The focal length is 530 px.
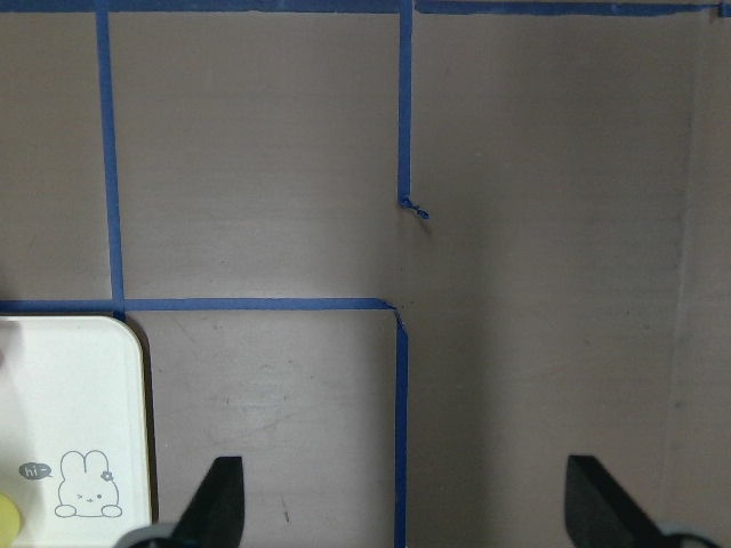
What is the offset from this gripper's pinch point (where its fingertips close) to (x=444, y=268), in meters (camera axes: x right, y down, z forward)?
(0.052, -0.064, 0.287)

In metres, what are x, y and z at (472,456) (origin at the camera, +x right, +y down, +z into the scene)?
(0.092, 0.159, 0.469)

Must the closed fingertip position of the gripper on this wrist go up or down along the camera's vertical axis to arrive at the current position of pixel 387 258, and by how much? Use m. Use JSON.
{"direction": "up", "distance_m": 0.072}

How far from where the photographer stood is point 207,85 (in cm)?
42.4

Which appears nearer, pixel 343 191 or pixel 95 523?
pixel 343 191

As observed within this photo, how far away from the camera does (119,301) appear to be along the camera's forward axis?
1.459 ft

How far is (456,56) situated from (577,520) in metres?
0.375

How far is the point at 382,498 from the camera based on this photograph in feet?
1.552

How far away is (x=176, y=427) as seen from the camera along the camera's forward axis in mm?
460

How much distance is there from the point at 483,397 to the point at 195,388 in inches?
9.81

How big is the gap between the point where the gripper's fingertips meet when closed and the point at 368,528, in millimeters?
359

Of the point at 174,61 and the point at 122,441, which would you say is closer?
the point at 174,61

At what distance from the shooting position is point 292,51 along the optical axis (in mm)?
422

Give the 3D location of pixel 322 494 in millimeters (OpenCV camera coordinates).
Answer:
(-41, 195, 471)

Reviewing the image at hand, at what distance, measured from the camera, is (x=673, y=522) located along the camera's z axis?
1.581 ft

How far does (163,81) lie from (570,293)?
378 millimetres

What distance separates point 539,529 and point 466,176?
324 mm

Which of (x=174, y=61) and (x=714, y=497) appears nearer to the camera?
(x=174, y=61)

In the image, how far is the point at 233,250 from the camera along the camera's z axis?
1.448 feet

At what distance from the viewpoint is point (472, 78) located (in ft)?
1.402

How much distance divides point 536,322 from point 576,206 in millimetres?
103

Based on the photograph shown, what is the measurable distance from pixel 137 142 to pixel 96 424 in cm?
24.3

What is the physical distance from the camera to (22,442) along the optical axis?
458mm

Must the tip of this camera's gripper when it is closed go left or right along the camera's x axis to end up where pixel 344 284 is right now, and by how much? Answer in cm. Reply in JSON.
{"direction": "left", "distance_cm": 3.3}

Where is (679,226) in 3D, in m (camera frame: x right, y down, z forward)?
(0.262, -0.042, 0.447)
